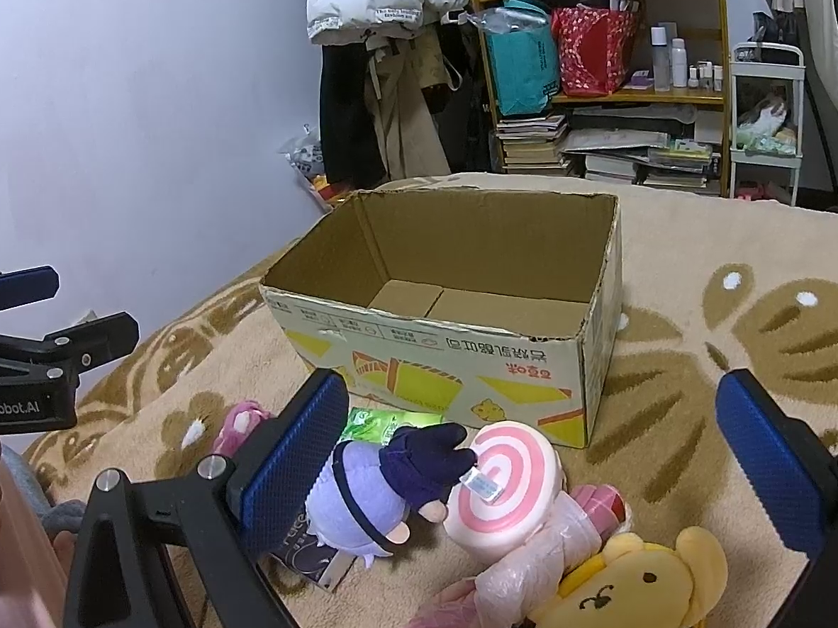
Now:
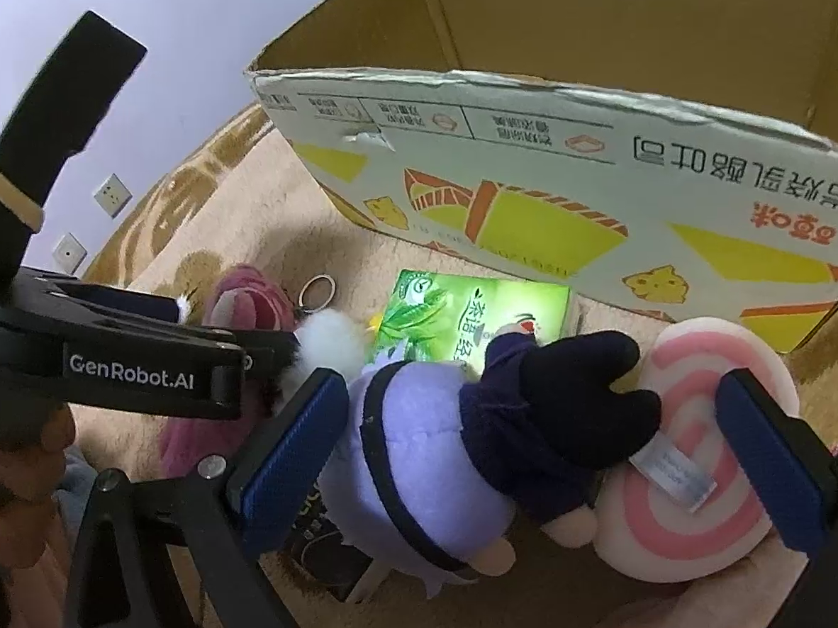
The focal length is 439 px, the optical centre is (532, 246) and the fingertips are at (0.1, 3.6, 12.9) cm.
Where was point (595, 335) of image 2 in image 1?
[440, 429]
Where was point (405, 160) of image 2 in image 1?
[352, 346]
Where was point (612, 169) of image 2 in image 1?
[442, 352]
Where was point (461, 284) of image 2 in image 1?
[385, 414]
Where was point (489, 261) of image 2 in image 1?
[402, 404]
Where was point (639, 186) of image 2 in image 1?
[456, 359]
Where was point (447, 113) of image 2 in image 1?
[371, 326]
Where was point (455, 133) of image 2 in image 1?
[375, 335]
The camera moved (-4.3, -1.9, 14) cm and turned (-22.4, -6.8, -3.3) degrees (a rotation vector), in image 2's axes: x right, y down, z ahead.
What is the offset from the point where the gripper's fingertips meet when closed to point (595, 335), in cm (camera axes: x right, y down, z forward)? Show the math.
Match in image 1: (440, 429)
Lens distortion: too large to triangulate
Estimated depth ≈ 11.7 cm
Right of the camera = (x - centre x) * depth / focal length = (595 - 532) * 11.7 / 439 = 1.7 cm
Down from the camera = (y - centre y) * depth / focal length = (335 - 246) * 11.7 / 439 = 2.4 cm
Offset = (right, down, depth) - fingertips = (1.7, 2.4, 11.7) - (0.1, 3.6, 12.9) = (1.6, -1.2, -1.2) cm
If I closed now, would that point be between the fingertips? maybe
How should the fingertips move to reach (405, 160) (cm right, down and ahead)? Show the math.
Match in image 1: (352, 346)
Lens distortion: small
With the camera's turn undone = (352, 346) rotated by (22.4, 6.8, 3.3) degrees = (411, 163)
Shift in x = 411 - 405 = 6 px, too small to triangulate
Estimated depth ≈ 15.2 cm
Right of the camera ≈ -4.6 cm
Down from the camera ≈ -3.1 cm
Offset = (right, down, depth) - fingertips = (-4.6, -3.1, 15.2) - (0.1, 3.6, 12.9) = (-4.7, -6.7, 2.3) cm
If I closed now, would that point be between the fingertips? no
